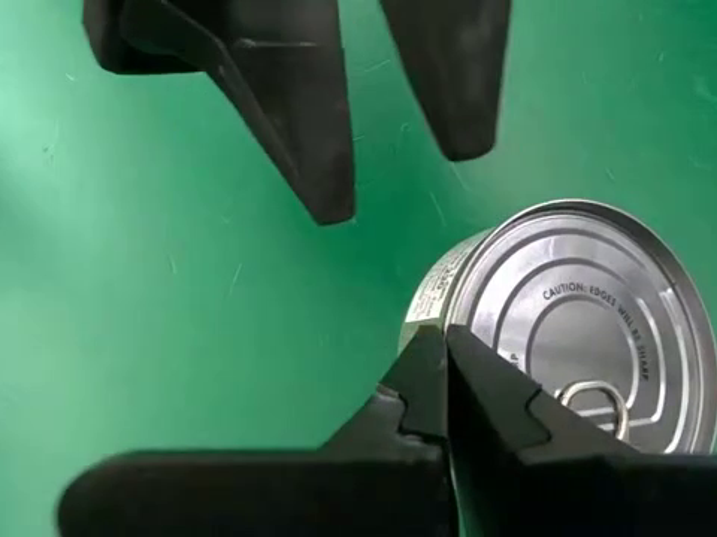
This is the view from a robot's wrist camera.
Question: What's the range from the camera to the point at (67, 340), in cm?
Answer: 22.4 cm.

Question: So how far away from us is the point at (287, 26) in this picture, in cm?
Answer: 13.5 cm.

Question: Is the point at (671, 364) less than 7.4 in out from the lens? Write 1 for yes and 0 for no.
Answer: 1

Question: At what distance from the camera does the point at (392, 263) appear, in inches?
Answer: 7.7 in.

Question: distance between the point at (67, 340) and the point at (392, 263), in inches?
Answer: 5.8 in.

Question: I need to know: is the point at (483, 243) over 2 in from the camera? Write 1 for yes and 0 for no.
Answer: 1

